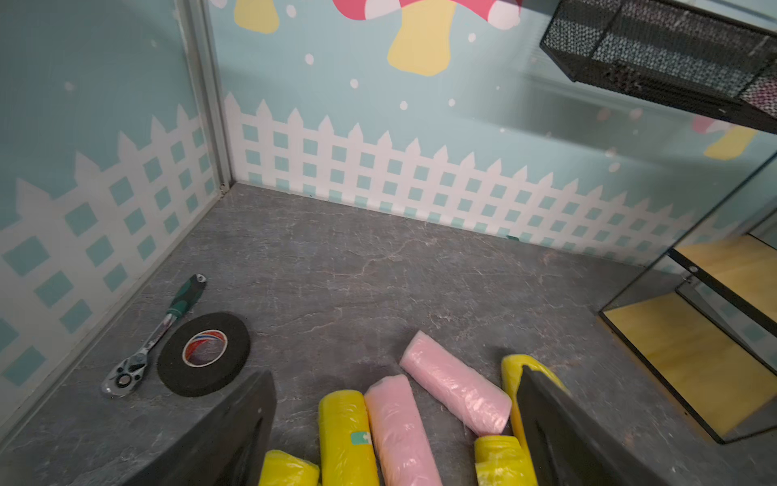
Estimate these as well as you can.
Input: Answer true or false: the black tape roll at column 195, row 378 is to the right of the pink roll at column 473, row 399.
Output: false
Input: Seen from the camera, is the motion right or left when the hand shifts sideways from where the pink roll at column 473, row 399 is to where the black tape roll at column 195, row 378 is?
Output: left
